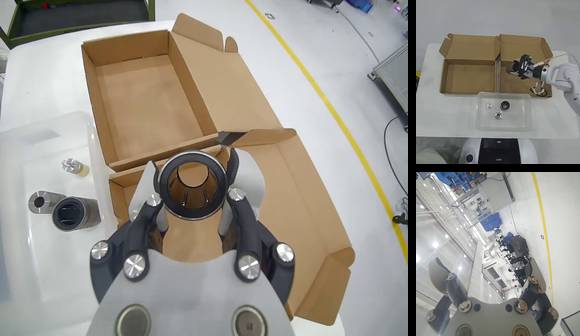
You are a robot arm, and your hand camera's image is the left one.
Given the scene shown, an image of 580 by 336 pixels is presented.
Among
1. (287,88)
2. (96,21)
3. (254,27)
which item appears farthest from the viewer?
(254,27)

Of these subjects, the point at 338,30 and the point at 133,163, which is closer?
the point at 133,163

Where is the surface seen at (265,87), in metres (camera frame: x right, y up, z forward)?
(0.586, 0.659, 1.329)

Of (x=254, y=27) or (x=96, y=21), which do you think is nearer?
(x=96, y=21)

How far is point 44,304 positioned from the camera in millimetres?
229

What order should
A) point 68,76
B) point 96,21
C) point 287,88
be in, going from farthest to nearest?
1. point 287,88
2. point 96,21
3. point 68,76

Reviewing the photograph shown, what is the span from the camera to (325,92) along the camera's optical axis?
1.51 meters

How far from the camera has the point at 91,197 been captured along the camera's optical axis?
0.976 feet

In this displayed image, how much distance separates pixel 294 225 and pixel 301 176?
138mm

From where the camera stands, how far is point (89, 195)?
29.8 cm

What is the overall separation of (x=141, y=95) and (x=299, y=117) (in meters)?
1.39

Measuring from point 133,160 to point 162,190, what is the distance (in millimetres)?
189

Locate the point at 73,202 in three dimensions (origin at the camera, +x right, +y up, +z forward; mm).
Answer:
(-200, -65, 233)

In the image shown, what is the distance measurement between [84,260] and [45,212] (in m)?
0.11

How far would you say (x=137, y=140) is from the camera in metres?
0.34

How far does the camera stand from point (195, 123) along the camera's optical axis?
0.38m

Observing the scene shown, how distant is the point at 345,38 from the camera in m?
2.17

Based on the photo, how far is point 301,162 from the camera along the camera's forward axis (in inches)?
15.83

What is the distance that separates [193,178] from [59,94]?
0.39 metres

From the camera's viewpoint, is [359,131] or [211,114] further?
[359,131]

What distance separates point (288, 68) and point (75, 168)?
76.26 inches

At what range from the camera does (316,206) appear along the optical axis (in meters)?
0.38

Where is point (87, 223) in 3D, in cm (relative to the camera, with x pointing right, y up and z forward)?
(-18.4, -10.1, 24.5)
